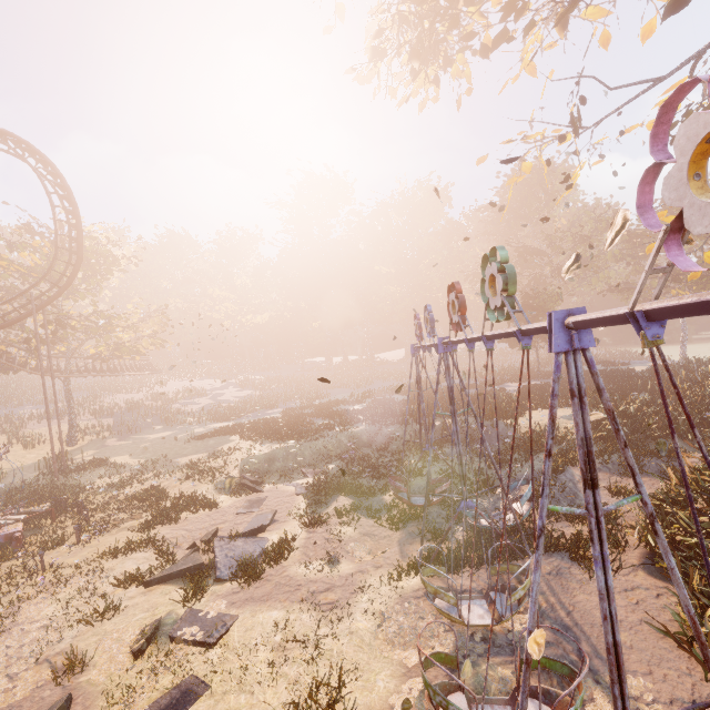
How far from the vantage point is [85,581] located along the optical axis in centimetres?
1090

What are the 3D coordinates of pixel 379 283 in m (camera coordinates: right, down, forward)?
(4.50, -12.89, 63.97)

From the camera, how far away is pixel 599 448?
53.3ft

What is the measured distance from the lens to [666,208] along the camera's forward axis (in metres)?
43.1

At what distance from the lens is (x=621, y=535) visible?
9469mm

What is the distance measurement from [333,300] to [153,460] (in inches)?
1680

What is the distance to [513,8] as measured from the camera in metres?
14.7

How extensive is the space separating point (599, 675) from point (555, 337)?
6.86 metres

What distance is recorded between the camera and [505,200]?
49.6 meters

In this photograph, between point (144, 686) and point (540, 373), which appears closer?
point (144, 686)

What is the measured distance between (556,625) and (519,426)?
13.0 metres

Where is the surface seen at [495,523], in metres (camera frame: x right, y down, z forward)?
(4.58, 5.49, 11.59)

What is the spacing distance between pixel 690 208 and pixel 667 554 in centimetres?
347

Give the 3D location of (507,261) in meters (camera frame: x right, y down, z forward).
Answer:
(2.16, -1.33, 5.02)

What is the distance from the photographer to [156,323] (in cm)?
3591

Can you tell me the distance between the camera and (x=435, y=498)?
45.1 ft

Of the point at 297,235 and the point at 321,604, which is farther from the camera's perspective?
the point at 297,235

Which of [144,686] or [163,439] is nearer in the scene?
[144,686]

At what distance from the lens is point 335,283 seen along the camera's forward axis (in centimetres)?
6425

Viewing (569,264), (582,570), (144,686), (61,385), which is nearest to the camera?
(569,264)

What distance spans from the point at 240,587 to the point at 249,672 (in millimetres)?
2927

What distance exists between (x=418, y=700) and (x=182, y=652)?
529cm

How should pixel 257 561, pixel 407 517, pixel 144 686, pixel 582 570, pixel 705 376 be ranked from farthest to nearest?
pixel 705 376
pixel 407 517
pixel 257 561
pixel 582 570
pixel 144 686
